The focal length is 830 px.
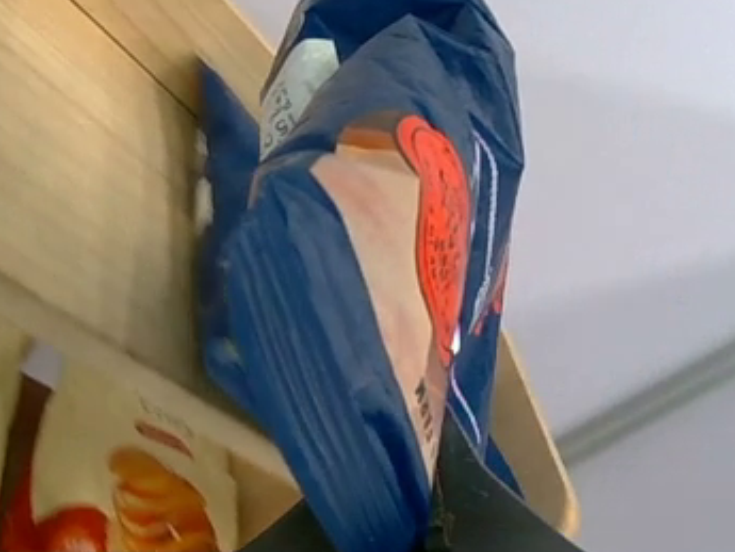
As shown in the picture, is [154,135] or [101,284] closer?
[101,284]

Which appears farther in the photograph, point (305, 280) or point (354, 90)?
point (354, 90)

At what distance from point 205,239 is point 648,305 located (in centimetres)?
58.8

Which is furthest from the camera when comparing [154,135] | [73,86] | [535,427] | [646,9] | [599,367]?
[599,367]

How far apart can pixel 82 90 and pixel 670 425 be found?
0.742 m

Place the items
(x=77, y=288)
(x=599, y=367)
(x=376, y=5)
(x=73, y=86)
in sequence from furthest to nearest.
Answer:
1. (x=599, y=367)
2. (x=73, y=86)
3. (x=77, y=288)
4. (x=376, y=5)

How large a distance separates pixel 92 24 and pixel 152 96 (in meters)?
0.039

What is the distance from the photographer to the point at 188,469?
1.768 ft

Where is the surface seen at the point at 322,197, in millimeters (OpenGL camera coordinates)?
(-4, 7, -80)

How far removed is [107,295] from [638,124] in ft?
1.643

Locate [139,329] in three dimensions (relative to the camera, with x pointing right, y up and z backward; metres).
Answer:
(-0.077, -0.018, -0.288)

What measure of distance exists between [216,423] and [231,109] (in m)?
0.156

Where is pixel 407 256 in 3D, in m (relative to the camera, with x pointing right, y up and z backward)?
(0.004, 0.002, -0.086)

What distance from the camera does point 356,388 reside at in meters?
0.076

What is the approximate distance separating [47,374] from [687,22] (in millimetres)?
495

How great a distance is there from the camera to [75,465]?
45.2 cm

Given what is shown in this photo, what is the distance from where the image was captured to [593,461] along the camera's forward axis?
0.916m

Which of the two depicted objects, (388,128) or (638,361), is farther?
(638,361)

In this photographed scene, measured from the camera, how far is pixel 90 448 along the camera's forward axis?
47.2 cm

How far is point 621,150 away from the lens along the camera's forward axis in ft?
2.212

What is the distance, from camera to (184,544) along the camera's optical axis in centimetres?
50.0

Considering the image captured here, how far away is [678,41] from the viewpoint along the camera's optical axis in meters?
0.613

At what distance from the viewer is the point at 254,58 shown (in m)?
0.420
